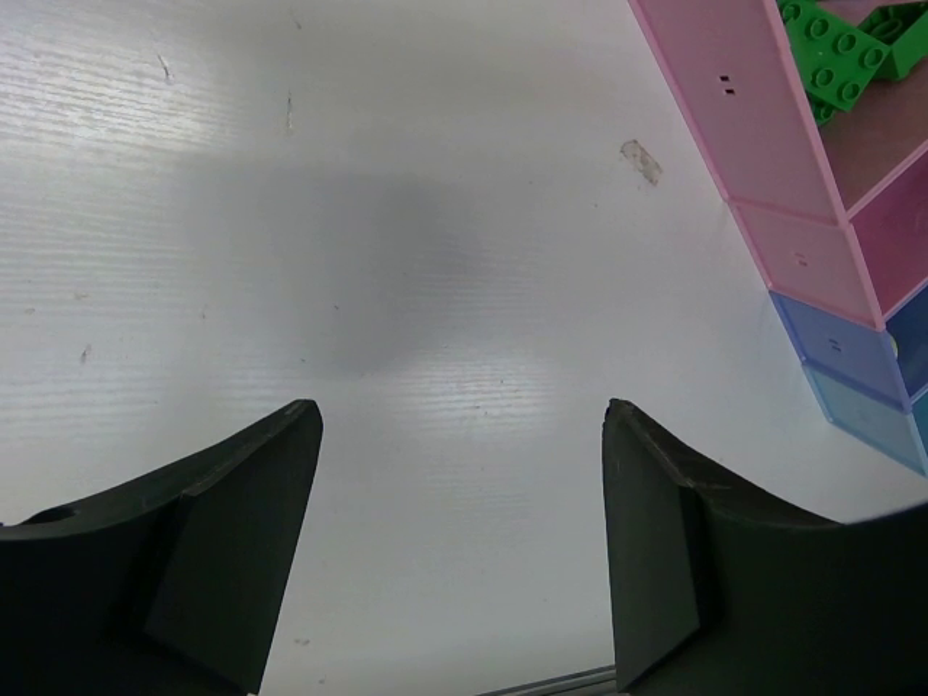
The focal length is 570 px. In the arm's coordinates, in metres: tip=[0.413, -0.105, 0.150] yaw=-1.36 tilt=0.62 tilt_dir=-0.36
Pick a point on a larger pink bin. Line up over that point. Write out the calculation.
Larger pink bin: at (734, 102)
Where the gripper would land: (350, 290)
Gap right in the image ≈ 0.169 m
Gap up in the image ≈ 0.083 m
Image right, in the arm's axes = (cos(yaw), sin(yaw)) = (cos(-1.36), sin(-1.36)) = (0.209, -0.978)
Image up, in the arm's axes = (-sin(yaw), cos(yaw)) = (0.978, 0.209)
Move = gap right × image right + gap up × image up = 0.169 × (0.209, -0.978) + 0.083 × (0.978, 0.209) = (0.116, -0.148) m
Goal = tip + move = (0.413, -0.105) + (0.116, -0.148) = (0.529, -0.253) m
Distance to move = √(0.116² + (-0.148)²) = 0.188 m
Lined up already (within 0.02 m)? 0.188 ≥ 0.02, so no
